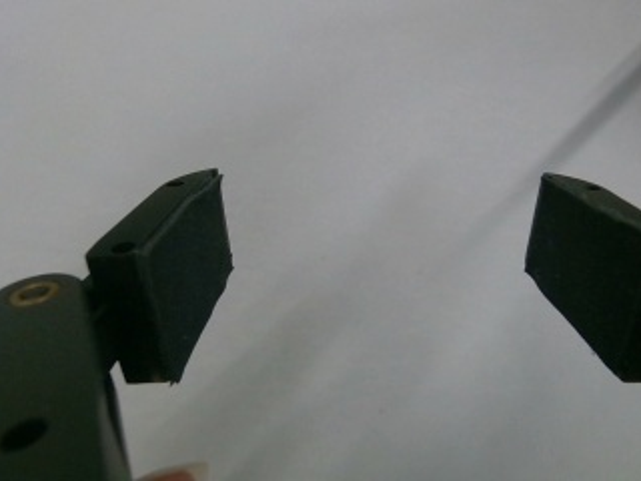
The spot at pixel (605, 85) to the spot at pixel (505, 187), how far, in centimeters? 7.7
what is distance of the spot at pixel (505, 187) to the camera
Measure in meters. 0.168
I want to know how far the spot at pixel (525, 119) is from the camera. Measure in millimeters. 180
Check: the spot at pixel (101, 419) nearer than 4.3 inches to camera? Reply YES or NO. YES.
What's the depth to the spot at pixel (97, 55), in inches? 7.8
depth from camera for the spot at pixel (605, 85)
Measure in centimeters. 18.6
